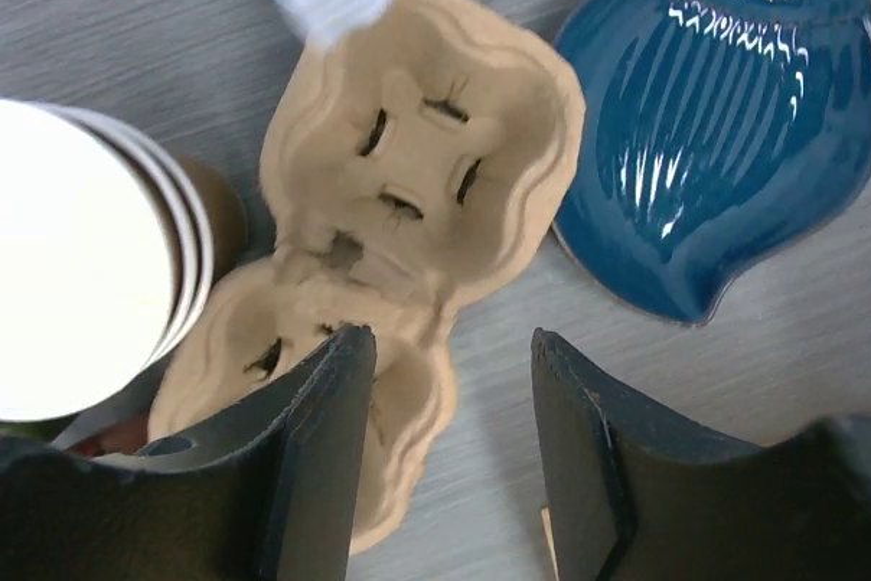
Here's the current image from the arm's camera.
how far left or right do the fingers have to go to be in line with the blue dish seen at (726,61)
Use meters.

0.126m right

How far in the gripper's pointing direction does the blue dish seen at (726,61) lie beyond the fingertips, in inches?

about 6.2in

